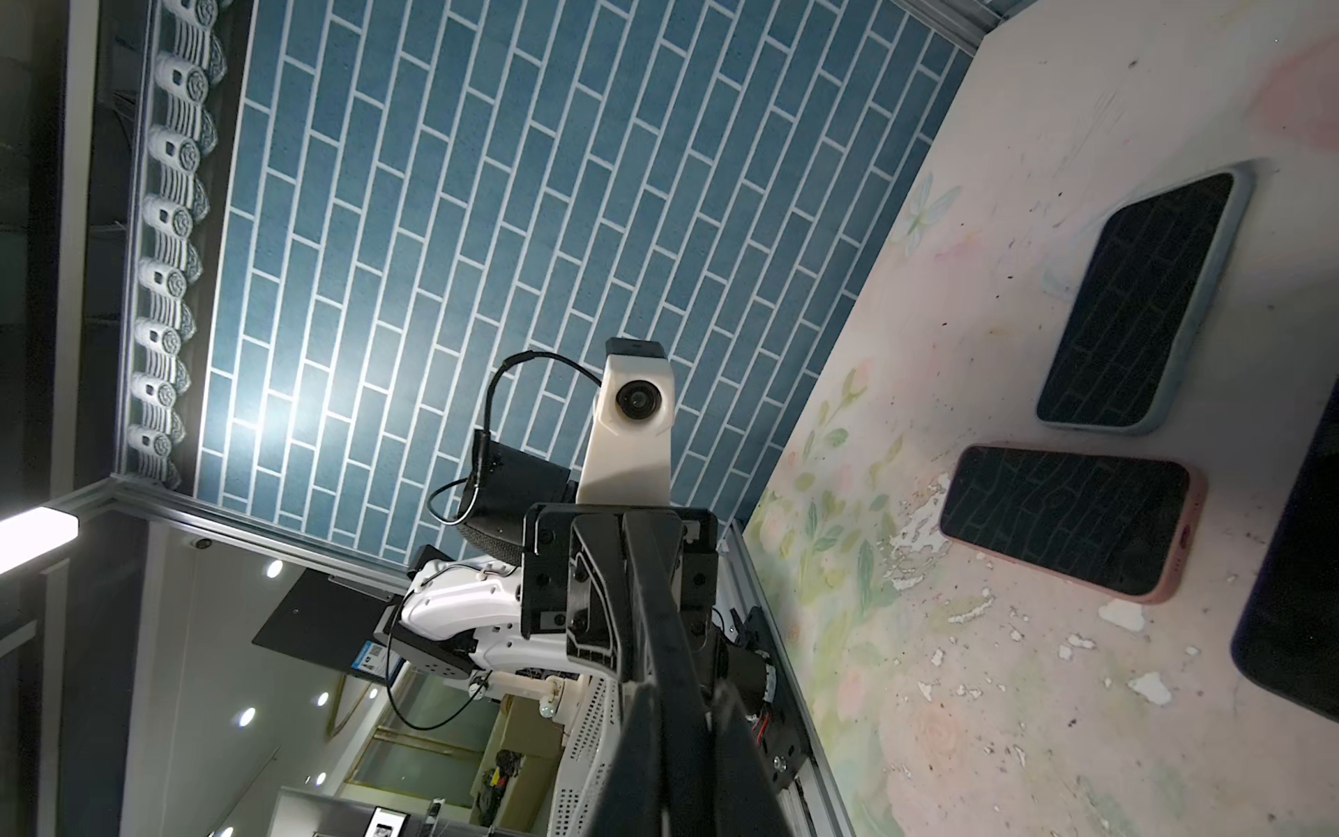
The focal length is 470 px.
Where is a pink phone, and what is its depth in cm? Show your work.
Pixel: (1065, 522)
Opposite edges: (1052, 574), (1088, 454)
Size in the image = √((1088 − 1052)² + (574 − 454)²) = 125 px
Physical size ≈ 7.2 cm
Depth = focal length × physical size ÷ size in the image = 470 × 7.2 ÷ 125 = 27.1 cm
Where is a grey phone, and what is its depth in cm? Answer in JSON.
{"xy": [1137, 304], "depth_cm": 29.2}
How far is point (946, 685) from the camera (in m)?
0.34
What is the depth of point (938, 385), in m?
0.45
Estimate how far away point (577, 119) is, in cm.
62.0
